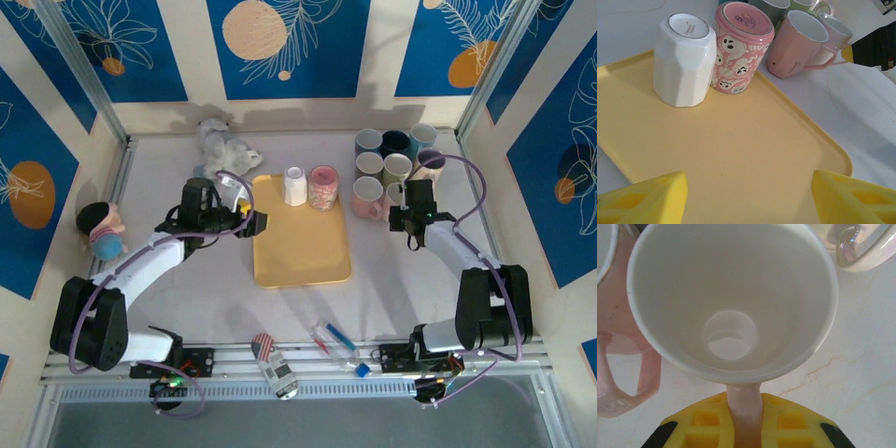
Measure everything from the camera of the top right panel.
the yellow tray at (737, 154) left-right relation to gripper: left
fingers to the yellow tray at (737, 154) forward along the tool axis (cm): 14.4
